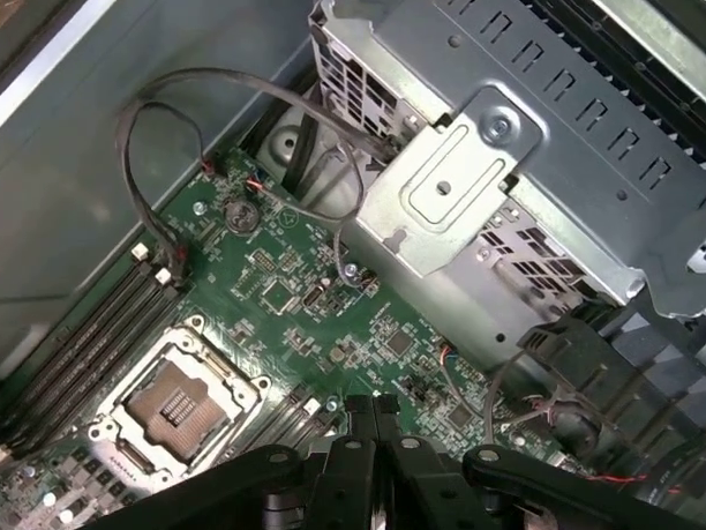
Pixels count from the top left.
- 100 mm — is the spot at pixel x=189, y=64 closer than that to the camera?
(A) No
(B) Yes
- A
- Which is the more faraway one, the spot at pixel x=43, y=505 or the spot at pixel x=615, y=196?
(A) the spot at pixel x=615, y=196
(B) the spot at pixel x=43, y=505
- B
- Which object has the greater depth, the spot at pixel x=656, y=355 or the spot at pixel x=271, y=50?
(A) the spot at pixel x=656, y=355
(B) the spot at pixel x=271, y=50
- B
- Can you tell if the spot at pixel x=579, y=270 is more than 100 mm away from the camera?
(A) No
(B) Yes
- B
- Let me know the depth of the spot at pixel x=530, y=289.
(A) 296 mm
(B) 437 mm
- A
